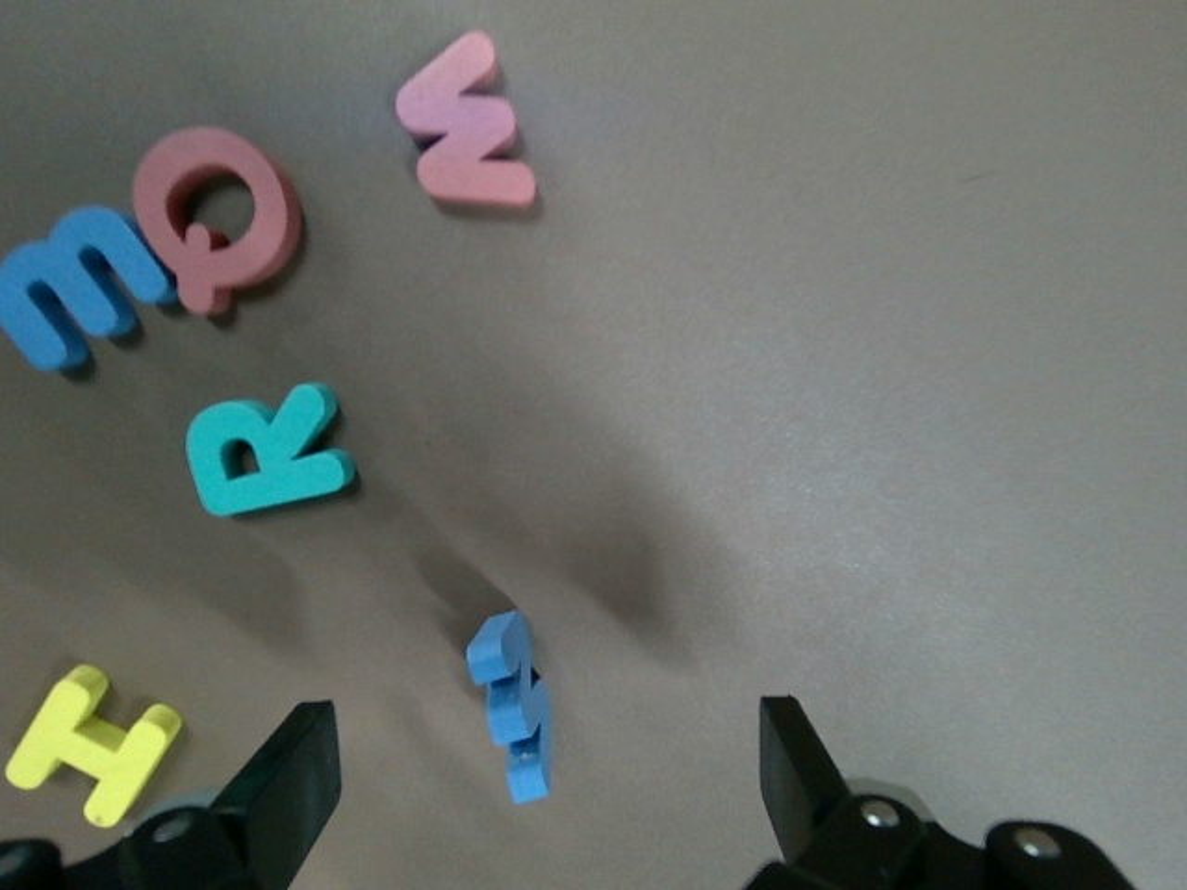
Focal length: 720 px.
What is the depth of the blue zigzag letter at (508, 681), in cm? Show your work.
Physical size ~ 4.1 cm
Edges: (490, 617), (541, 797)
Size in the image = sqrt((541 - 490)**2 + (797 - 617)**2) = 187 px
Distance = focal length * physical size / size in the image = 720 * 4.1 / 187 = 15.8 cm
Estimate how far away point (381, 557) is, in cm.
17.6
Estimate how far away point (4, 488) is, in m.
0.170
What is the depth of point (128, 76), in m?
0.157
